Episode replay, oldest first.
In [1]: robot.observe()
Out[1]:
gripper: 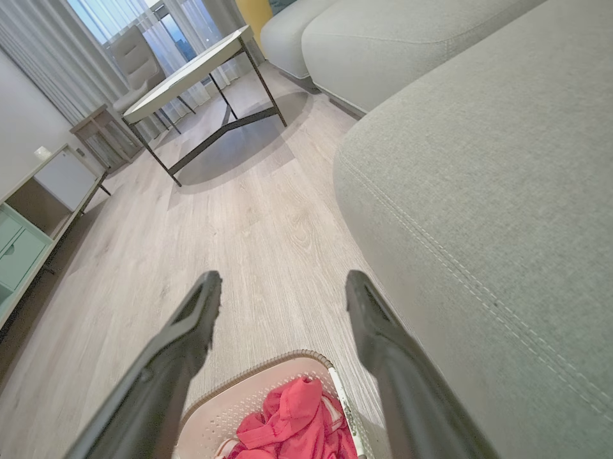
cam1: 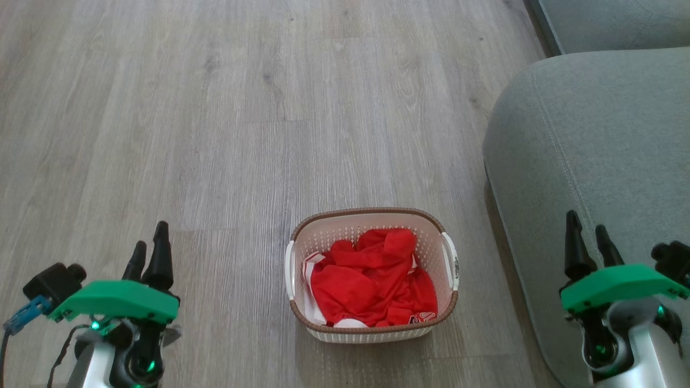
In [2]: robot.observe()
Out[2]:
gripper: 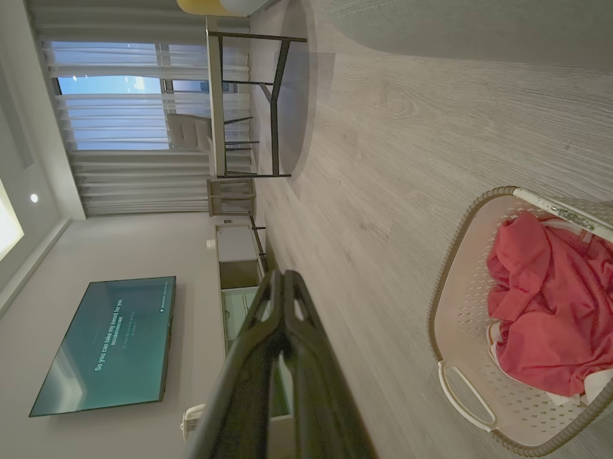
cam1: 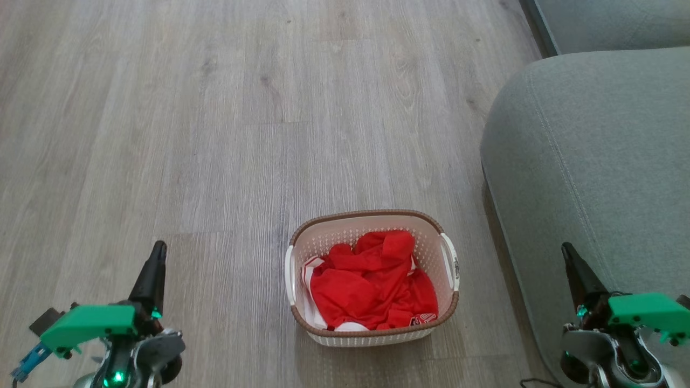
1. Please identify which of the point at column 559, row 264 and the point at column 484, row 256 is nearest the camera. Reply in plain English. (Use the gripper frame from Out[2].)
The point at column 559, row 264 is the nearer one.
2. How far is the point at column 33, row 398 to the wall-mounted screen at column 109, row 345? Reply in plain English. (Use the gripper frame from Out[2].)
Close to 54.8 cm.
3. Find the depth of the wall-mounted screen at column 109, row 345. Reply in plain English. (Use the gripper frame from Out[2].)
Estimated at 228.3 cm.
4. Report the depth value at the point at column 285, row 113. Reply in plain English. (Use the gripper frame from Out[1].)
181.2 cm, roughly.
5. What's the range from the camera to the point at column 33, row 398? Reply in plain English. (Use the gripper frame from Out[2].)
195.1 cm from the camera.
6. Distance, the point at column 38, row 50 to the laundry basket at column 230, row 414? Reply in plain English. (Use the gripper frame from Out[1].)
Approximately 428.4 cm.
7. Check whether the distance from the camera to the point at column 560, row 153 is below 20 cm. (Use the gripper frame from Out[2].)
Nope.
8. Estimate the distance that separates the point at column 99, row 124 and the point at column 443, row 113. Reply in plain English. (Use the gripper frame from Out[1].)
Roughly 377.0 cm in a straight line.
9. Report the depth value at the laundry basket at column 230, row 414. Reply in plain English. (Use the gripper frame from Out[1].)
The depth is 51.5 cm.
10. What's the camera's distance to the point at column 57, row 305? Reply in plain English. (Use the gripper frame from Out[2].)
It's roughly 268.6 cm from the lens.
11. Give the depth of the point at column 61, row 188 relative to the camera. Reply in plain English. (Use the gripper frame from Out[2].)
Around 374.9 cm.
